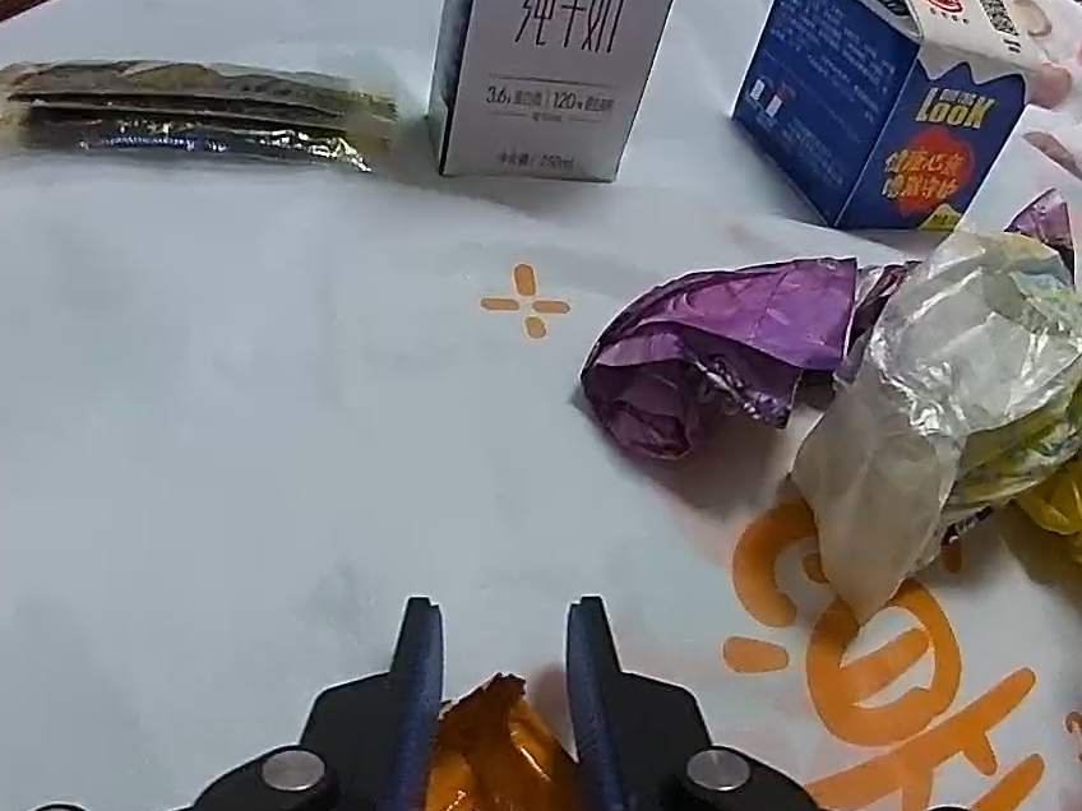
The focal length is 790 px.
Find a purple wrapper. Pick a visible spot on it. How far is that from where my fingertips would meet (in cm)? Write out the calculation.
Where the fingertips would meet: pixel (500, 634), depth: about 13.1 cm
Purple wrapper: pixel (708, 347), depth: about 15.0 cm
Ahead = object depth - fingertip depth = 15.0 - 13.1 = 1.9 cm
Right of the fingertips: about 4.1 cm
Down from the fingertips: about -5.1 cm
Total distance = sqrt(ahead^2 + right^2 + down^2) = sqrt(1.9^2 + 4.1^2 + (-5.1)^2) = 6.8 cm
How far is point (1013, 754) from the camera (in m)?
0.132
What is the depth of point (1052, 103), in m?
0.646
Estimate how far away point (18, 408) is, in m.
0.139
